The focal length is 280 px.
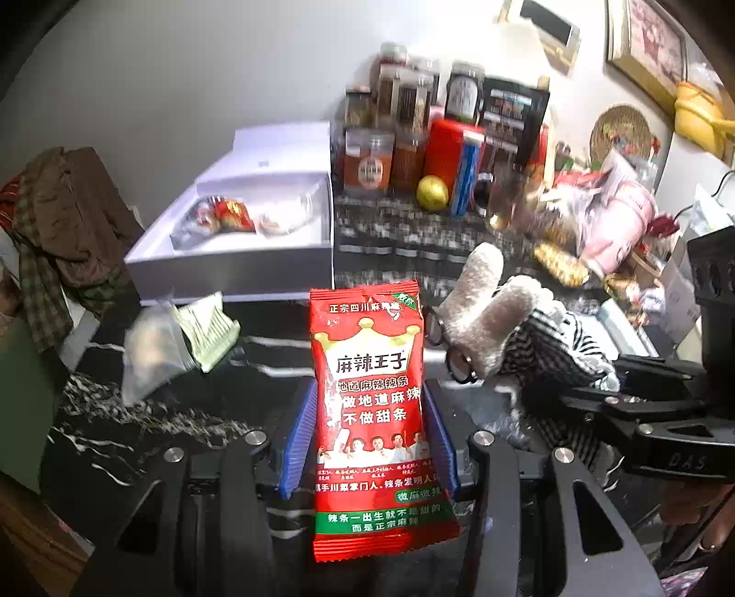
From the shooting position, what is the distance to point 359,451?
0.337 ft

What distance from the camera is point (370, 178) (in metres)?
0.44

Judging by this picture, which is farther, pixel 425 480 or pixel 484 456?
pixel 425 480

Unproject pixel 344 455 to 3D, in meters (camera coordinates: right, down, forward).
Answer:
(-0.009, 0.058, 0.102)

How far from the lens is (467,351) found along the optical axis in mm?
125

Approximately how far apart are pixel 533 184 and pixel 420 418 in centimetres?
42.4

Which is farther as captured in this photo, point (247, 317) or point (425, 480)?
point (247, 317)

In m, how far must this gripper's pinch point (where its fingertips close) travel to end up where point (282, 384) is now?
0.10

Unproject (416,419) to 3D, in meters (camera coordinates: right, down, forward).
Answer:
(0.021, 0.045, 0.110)

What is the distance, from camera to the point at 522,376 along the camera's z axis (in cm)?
12.2

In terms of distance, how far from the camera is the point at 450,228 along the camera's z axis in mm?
408

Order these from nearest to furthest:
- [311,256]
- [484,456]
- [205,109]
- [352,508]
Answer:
[484,456]
[352,508]
[311,256]
[205,109]

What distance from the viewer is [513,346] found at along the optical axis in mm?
125

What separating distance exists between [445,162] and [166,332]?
458mm

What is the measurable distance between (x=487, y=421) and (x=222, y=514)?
0.639 feet

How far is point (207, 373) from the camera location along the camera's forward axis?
7.80 inches

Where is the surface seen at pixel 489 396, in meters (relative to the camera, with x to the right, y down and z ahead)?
(0.100, 0.069, 0.207)

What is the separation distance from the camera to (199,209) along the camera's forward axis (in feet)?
0.97

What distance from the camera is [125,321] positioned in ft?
0.73

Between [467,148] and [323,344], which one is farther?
[467,148]

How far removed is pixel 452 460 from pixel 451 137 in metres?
0.47

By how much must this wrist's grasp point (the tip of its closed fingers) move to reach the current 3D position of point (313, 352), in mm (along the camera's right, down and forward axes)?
(-25, -15, 1)

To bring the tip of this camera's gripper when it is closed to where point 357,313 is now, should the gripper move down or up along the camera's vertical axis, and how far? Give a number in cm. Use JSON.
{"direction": "up", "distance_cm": 3.3}

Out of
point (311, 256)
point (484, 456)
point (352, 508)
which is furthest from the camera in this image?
point (311, 256)

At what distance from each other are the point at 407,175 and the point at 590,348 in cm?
45.7

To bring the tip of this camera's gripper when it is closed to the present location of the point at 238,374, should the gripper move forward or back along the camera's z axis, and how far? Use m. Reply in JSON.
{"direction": "forward", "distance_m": 0.072}

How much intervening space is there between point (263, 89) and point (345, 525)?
2.494ft
